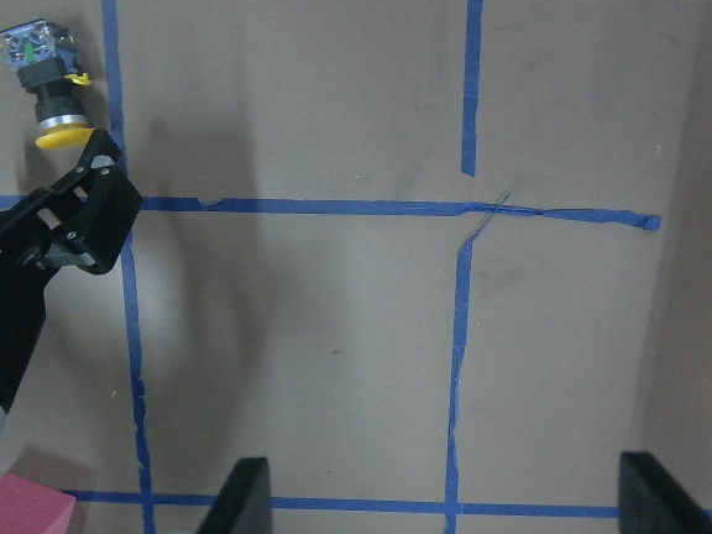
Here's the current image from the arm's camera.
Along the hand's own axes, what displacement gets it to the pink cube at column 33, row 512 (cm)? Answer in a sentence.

Getting the fingertips onto the pink cube at column 33, row 512 requires moving 28.8 centimeters to the left, 15.8 centimeters down and 25.0 centimeters forward.

